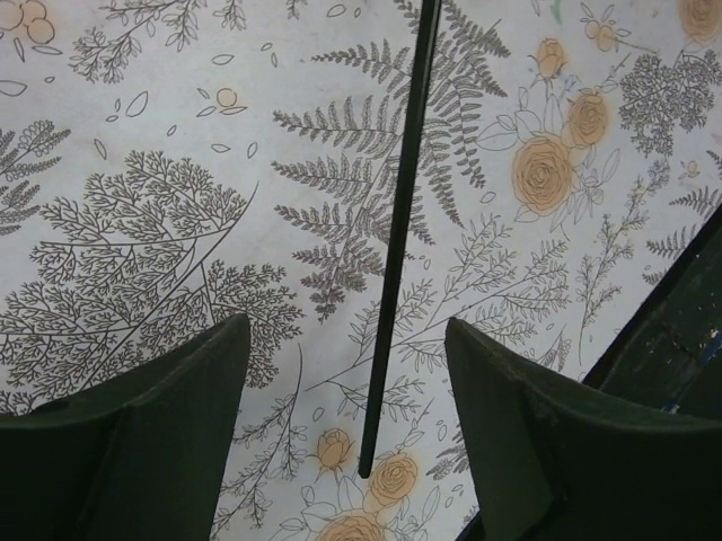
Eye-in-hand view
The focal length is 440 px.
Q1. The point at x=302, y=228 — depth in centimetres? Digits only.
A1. 18.9

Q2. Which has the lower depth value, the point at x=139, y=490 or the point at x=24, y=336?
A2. point at x=139, y=490

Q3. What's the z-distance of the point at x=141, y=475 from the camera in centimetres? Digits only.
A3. 7.6

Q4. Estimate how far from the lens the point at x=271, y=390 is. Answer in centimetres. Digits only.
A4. 19.4

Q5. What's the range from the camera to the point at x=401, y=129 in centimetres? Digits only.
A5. 19.8

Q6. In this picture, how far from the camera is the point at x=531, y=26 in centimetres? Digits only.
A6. 21.4

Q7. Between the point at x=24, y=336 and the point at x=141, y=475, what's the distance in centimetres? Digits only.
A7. 11.7

